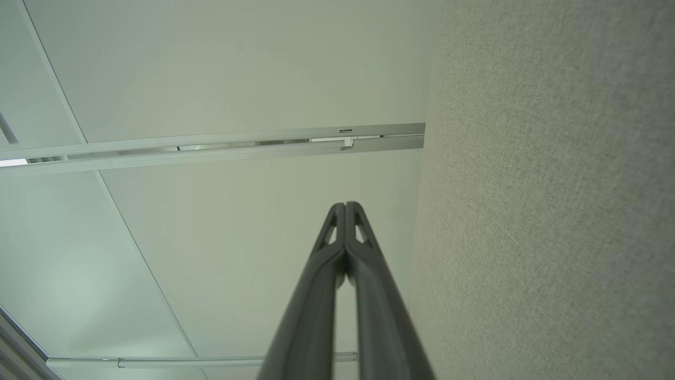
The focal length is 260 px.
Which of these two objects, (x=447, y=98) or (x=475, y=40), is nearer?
(x=475, y=40)

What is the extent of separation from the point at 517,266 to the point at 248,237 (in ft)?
2.393

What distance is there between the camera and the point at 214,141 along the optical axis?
0.661 metres

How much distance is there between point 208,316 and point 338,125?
2.695ft

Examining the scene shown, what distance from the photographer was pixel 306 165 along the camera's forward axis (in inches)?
27.27

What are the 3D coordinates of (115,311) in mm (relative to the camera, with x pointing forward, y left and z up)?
(899, 793, -442)

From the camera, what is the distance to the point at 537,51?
0.501 feet

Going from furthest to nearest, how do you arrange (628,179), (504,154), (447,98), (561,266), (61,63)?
1. (61,63)
2. (447,98)
3. (504,154)
4. (561,266)
5. (628,179)

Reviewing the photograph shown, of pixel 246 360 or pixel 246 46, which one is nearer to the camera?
pixel 246 46

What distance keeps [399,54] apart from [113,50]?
647 millimetres

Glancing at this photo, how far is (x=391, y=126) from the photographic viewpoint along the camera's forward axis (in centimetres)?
65.5

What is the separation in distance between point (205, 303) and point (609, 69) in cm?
107.9

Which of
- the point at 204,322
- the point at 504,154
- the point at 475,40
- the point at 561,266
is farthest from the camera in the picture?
the point at 204,322

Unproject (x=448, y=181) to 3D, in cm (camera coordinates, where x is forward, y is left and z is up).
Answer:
(28.5, -12.2, 0.7)

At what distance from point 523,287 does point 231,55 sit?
0.657m

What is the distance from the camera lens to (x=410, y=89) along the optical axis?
2.020ft

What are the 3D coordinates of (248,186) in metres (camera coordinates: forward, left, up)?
(0.714, 0.242, 0.006)

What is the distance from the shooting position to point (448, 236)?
0.947 feet

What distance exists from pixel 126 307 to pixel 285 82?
3.144 feet

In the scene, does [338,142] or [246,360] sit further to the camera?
[246,360]

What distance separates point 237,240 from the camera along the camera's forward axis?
0.789 meters

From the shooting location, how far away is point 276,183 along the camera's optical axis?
2.343 ft

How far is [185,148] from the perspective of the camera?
0.665m
